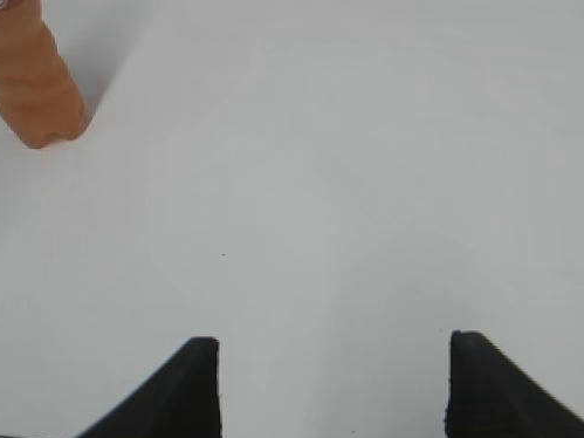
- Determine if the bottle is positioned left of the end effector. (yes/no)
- yes
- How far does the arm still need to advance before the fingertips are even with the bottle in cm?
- 32.1 cm
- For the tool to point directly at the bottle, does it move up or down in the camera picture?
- up
